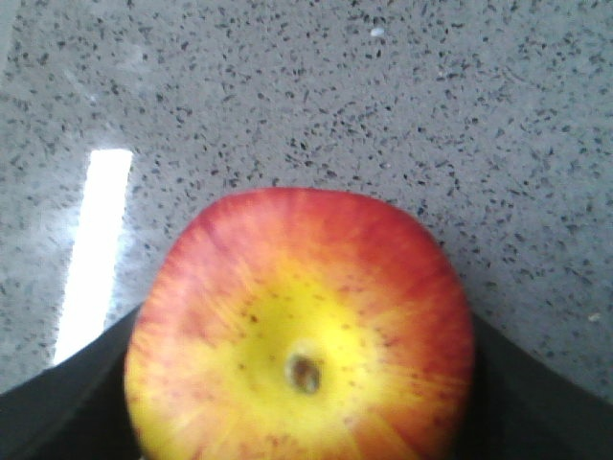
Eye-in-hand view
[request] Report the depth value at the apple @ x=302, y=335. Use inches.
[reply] About 3.2 inches
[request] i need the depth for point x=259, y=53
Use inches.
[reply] About 6.5 inches
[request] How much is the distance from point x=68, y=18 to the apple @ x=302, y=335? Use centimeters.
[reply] About 15.3 centimeters
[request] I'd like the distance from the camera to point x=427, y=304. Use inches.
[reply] About 3.1 inches
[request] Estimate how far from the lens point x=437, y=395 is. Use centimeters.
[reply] About 8.0 centimeters
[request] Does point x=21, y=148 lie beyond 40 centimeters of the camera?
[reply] No
